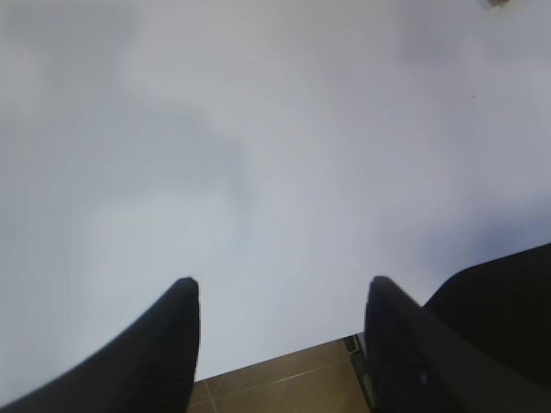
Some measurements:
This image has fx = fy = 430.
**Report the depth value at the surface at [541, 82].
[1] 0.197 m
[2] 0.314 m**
2

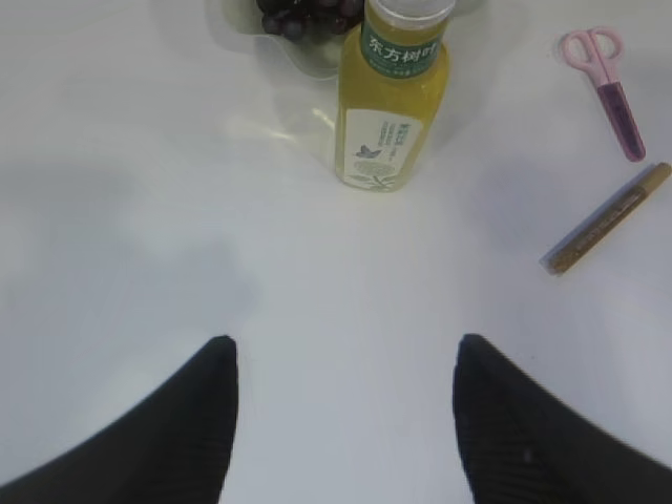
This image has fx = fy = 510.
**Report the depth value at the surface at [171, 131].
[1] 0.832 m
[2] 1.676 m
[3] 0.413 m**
3

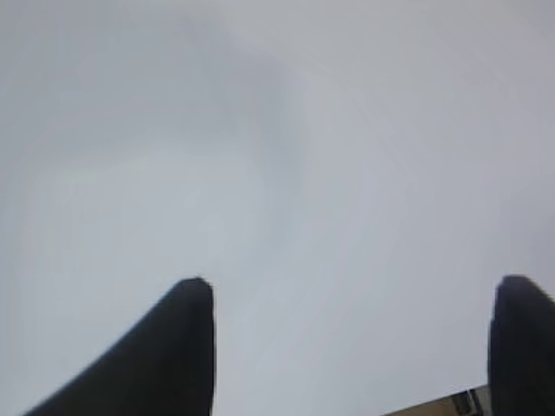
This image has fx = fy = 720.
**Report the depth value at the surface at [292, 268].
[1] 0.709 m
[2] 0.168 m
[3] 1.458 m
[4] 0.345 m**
4

